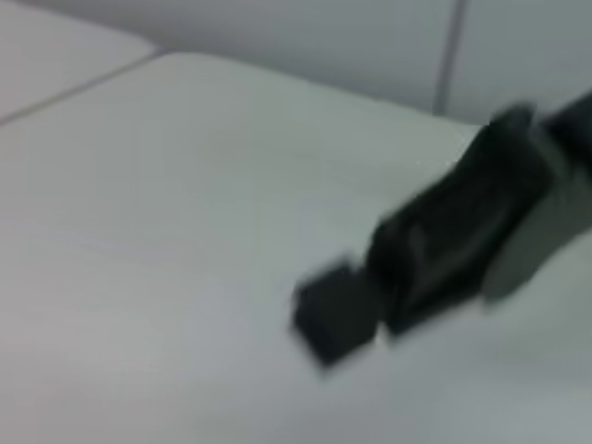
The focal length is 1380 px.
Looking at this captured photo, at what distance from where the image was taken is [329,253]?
1.981ft

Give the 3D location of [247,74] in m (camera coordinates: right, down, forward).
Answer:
(-0.029, -0.089, 0.836)

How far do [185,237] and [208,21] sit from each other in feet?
1.016

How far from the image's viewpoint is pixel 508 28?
816mm

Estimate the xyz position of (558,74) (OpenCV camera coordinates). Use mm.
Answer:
(157, -89, 817)

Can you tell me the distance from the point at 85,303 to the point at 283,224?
12.9cm

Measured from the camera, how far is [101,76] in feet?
2.560

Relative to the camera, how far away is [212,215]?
62.4 cm

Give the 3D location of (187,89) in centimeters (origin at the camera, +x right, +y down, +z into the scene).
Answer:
(-6.0, -7.4, 78.6)

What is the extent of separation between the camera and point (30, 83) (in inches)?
29.41

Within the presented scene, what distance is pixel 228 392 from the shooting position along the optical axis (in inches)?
18.92

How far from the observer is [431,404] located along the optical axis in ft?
1.625

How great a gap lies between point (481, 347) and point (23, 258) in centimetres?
18.1

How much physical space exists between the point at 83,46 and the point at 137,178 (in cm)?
20.0

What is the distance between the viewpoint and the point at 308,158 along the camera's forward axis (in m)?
0.715

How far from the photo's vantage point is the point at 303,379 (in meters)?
0.499

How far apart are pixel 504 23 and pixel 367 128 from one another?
0.375 feet

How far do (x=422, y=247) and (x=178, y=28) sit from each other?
0.514 m
